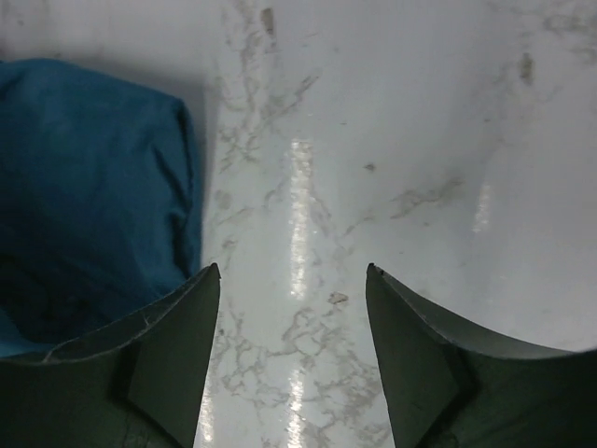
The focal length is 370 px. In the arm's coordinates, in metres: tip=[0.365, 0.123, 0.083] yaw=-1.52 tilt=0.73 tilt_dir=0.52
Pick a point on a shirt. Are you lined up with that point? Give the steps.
Shirt: pixel (85, 187)
Going straight down, the gripper lands at: (338, 234)
Offset right in the picture ≈ -0.183 m
Offset up in the picture ≈ 0.022 m
Picture right, in the arm's axes = (cos(yaw), sin(yaw)) = (cos(-1.52), sin(-1.52)) = (0.051, -0.999)
Picture up, in the arm's axes = (-sin(yaw), cos(yaw)) = (0.999, 0.051)
Move = offset right × picture right + offset up × picture up = -0.183 × (0.051, -0.999) + 0.022 × (0.999, 0.051) = (0.013, 0.184) m
Target = tip + move = (0.365, 0.123) + (0.013, 0.184) = (0.378, 0.307) m
Length of the move = √(0.013² + 0.184²) = 0.184 m
Lined up (within 0.02 m)? 0.184 ≥ 0.02, so no
